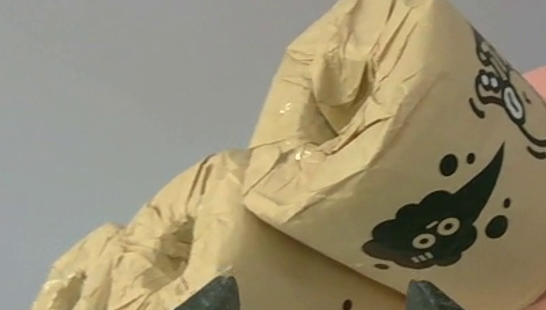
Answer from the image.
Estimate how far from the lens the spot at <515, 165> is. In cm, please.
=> Roughly 20.8 centimeters from the viewpoint.
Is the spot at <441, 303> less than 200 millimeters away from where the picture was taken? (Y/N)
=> Y
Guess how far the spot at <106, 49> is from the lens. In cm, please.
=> Somewhere near 53.8 centimeters.
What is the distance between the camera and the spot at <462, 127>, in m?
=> 0.194 meters.
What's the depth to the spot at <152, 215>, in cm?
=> The spot at <152, 215> sits about 30.4 centimeters away.
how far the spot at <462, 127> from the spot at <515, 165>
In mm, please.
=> Close to 31 millimeters.
